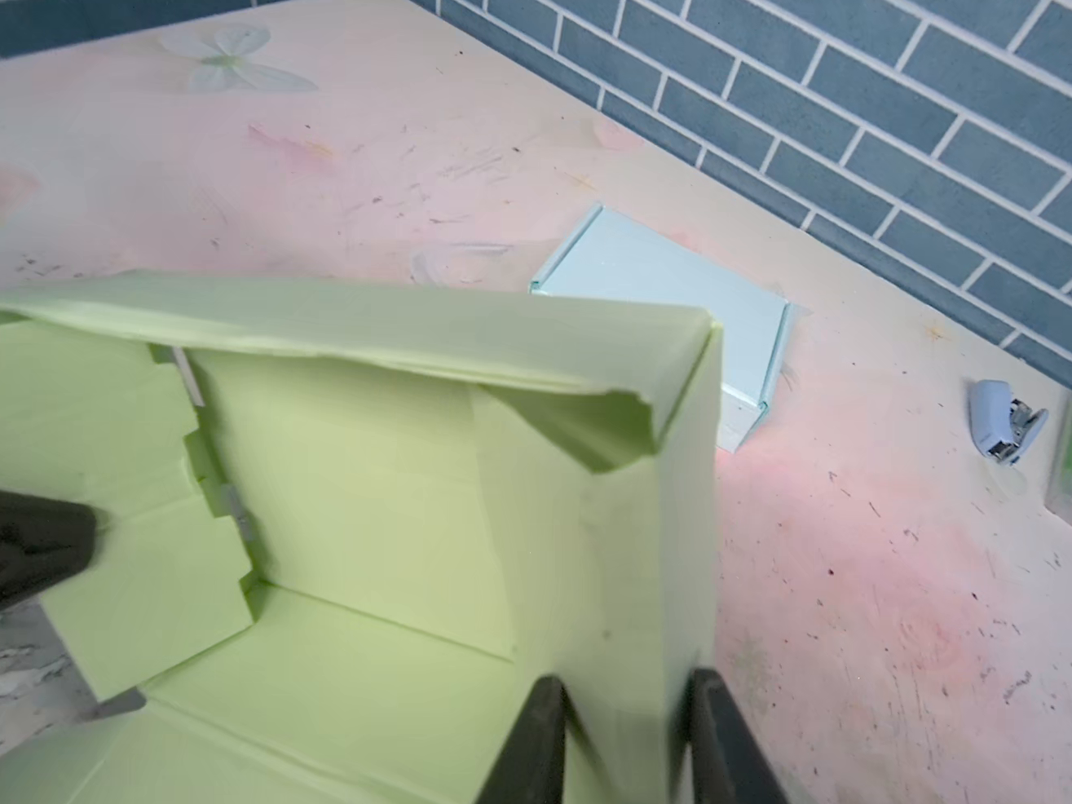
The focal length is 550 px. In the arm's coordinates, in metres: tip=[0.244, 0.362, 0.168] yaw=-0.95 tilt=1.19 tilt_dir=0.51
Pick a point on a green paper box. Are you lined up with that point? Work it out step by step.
Green paper box: at (276, 740)
Where the gripper would land if it went straight down: (612, 700)
Gap right in the image ≈ -0.071 m
Gap up in the image ≈ 0.007 m, after correcting for the viewing angle (in raw pixels, the point is below the landing spot)
Image right, in the arm's axes = (cos(yaw), sin(yaw)) = (cos(-0.95), sin(-0.95)) = (0.582, -0.813)
Image up, in the arm's axes = (-sin(yaw), cos(yaw)) = (0.813, 0.582)
Move = gap right × image right + gap up × image up = -0.071 × (0.582, -0.813) + 0.007 × (0.813, 0.582) = (-0.036, 0.062) m
New position = tip + move = (0.244, 0.362) + (-0.036, 0.062) = (0.208, 0.424) m
Distance to move = √((-0.036)² + 0.062²) = 0.072 m
Lined up (within 0.02 m)? 0.072 ≥ 0.02, so no
